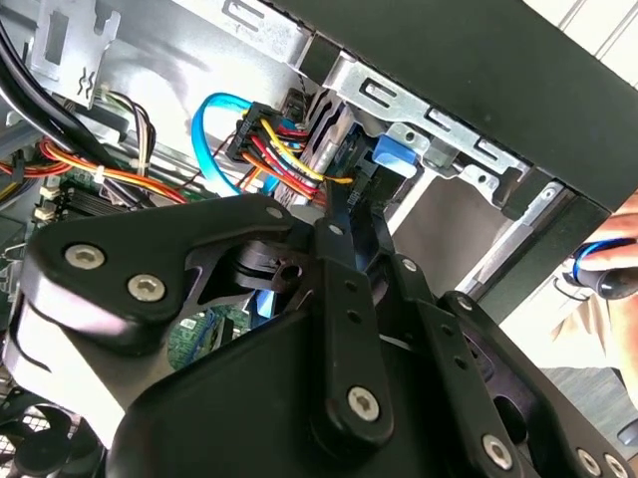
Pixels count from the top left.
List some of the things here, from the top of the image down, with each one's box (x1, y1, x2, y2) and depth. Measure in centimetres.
1. black cable: [0, 21, 154, 207], 16.5 cm
2. blue cable: [191, 93, 251, 197], 14.6 cm
3. black cable connector: [226, 103, 283, 163], 15.3 cm
4. orange wire bundle: [40, 139, 186, 204], 20.6 cm
5. orange wire bundle: [0, 163, 72, 178], 26.0 cm
6. blue cable: [261, 175, 279, 195], 24.1 cm
7. blue cable: [572, 238, 635, 282], 34.4 cm
8. green circuit board: [168, 305, 249, 369], 38.9 cm
9. black computer fan: [0, 390, 103, 478], 31.9 cm

